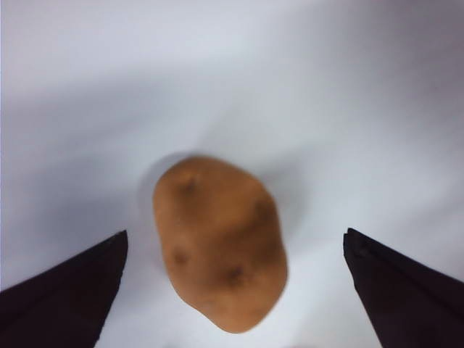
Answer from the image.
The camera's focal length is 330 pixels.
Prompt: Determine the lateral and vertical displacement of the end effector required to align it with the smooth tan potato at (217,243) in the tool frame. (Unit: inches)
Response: 0.4 left, 0.6 down

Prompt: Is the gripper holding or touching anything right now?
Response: No, its fingers are open and not touching anything.

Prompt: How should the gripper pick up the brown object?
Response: Grip it gently around its sides.

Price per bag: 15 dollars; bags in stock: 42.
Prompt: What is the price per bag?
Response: 15 dollars

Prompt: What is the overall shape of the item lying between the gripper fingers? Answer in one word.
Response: Oval

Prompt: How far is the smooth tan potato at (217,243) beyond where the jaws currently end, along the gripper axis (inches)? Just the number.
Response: 0.9

